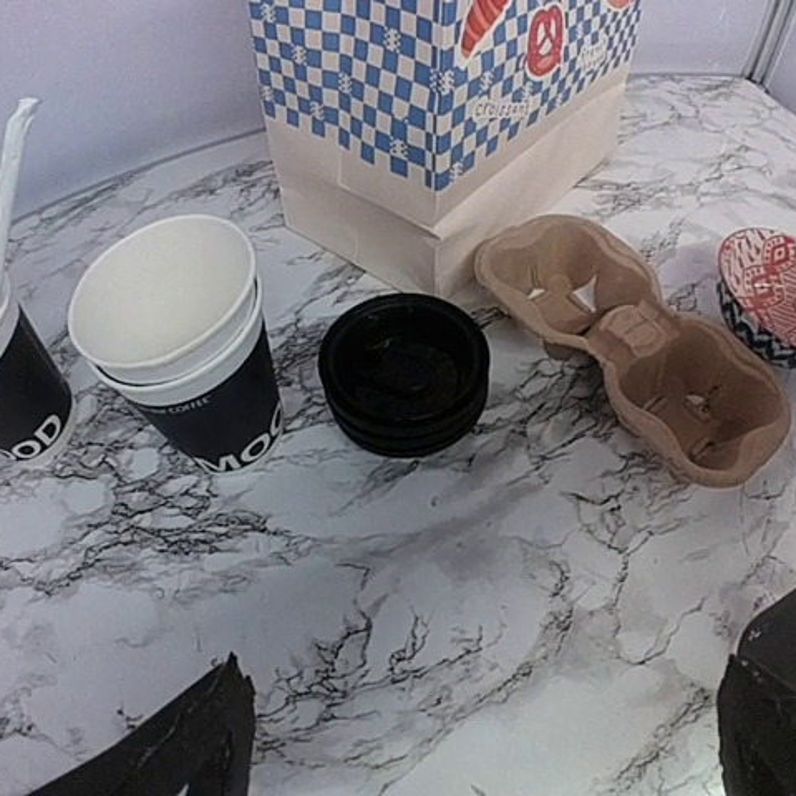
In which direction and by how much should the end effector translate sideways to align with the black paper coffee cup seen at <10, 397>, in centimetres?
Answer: Left 26.2 centimetres
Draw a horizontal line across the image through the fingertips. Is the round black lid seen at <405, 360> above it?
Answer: Yes
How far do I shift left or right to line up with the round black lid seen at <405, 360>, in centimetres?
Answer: Left 4.3 centimetres
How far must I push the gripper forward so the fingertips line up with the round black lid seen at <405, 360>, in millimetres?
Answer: 231 millimetres
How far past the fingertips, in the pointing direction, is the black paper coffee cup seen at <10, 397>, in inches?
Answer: 6.1 inches
